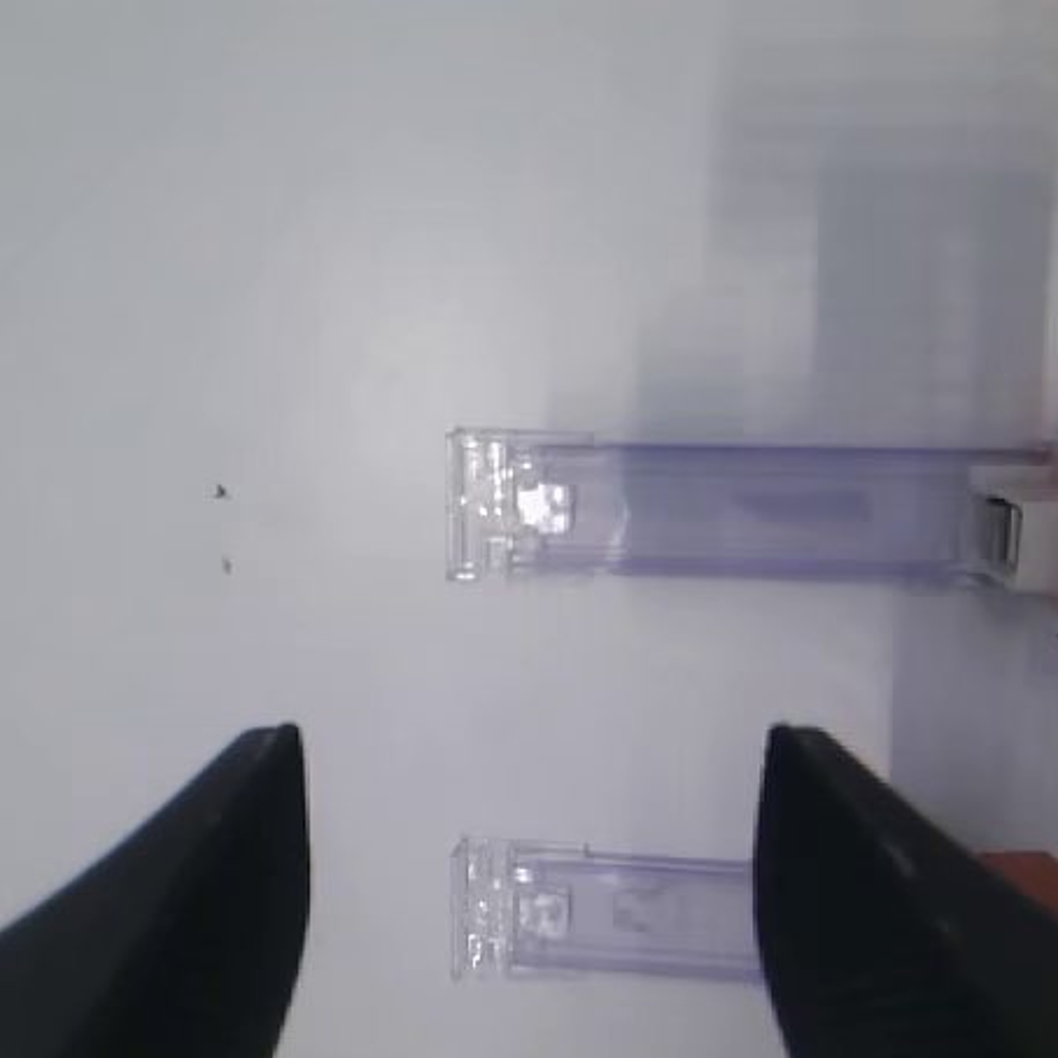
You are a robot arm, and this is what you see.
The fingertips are 0.17 meters off the table.
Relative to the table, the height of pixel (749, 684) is 0.00 meters.
